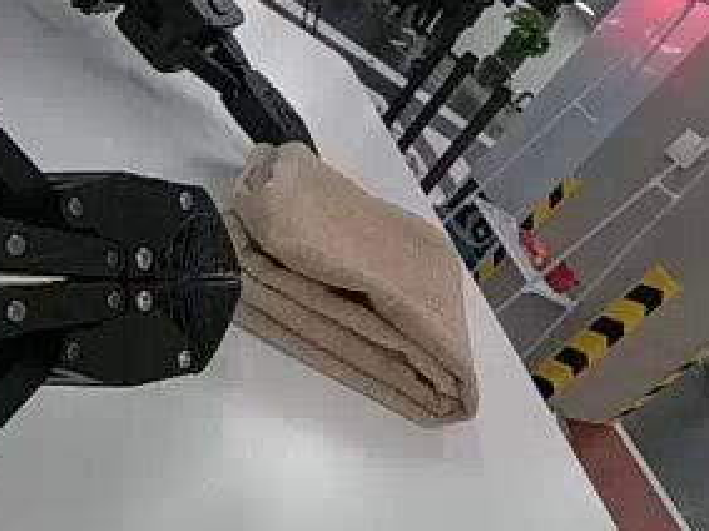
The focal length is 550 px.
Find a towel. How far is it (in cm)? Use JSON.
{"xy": [351, 266], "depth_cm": 30.7}
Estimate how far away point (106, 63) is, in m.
0.427
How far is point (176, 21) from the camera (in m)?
0.384
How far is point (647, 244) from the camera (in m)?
2.053
